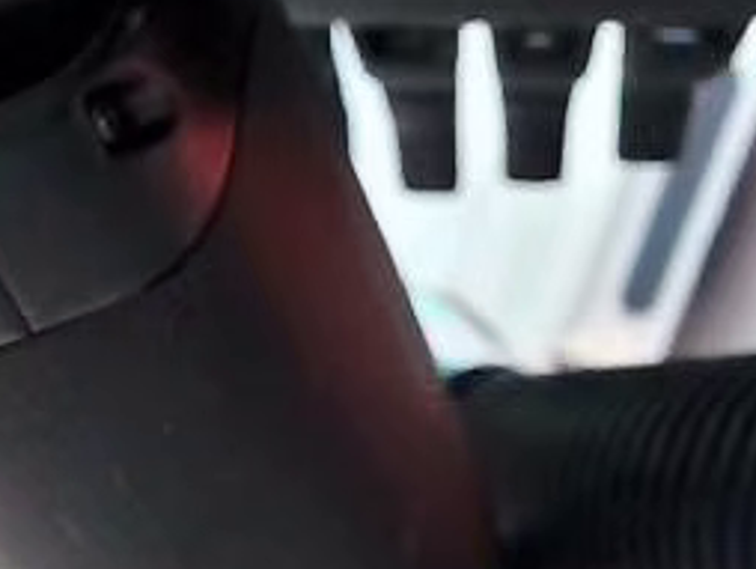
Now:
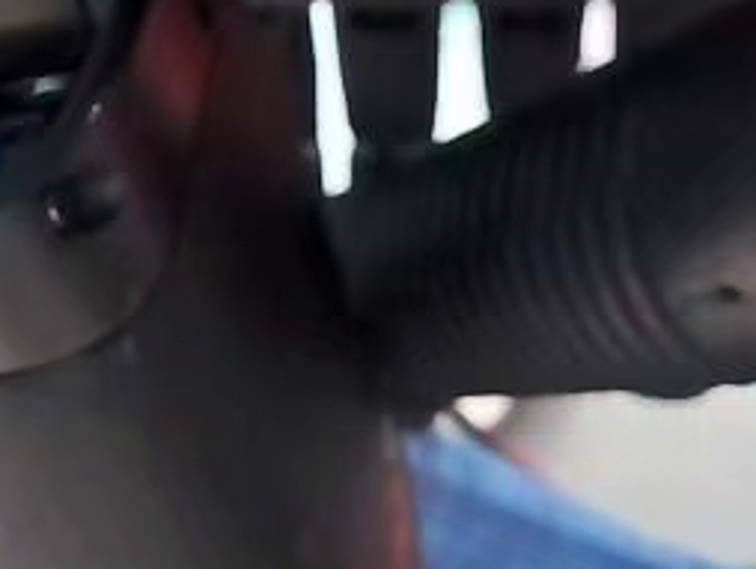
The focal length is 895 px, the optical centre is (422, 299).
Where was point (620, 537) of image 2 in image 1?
out of view
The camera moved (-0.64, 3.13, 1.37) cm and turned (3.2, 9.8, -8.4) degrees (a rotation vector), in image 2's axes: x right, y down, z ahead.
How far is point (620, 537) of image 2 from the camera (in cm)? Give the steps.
Match in image 1: out of view, so can't triangulate
Depth ≈ 20.0 cm
